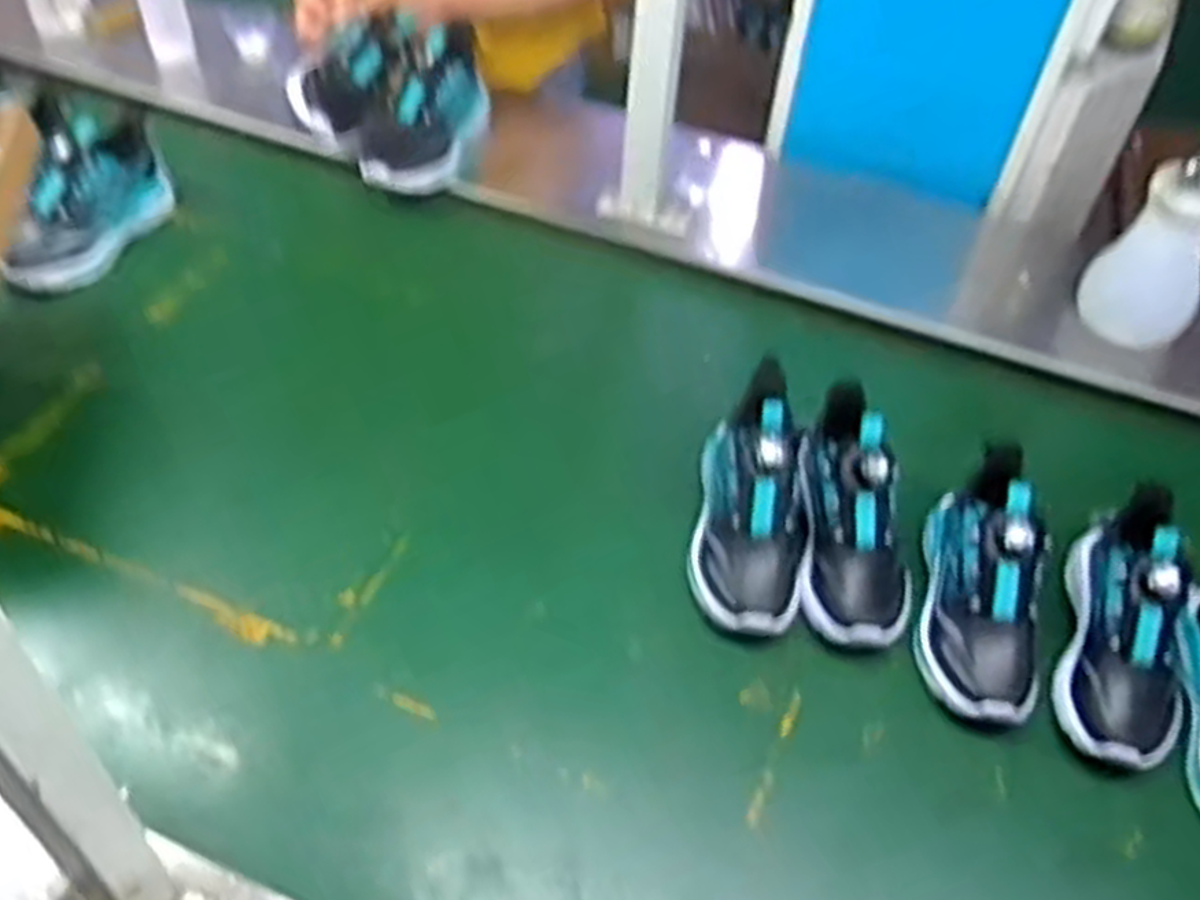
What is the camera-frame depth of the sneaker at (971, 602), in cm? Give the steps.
Edges: (991, 441), (971, 724)
Real size across the view ≈ 23.6 cm
Size in pixels = √((991 − 971)² + (724 − 441)²) = 284 px
Focal length ≈ 1080 px
Depth = focal length × real size / size in pixels = 1080 × 23.6 / 284 = 89.7 cm
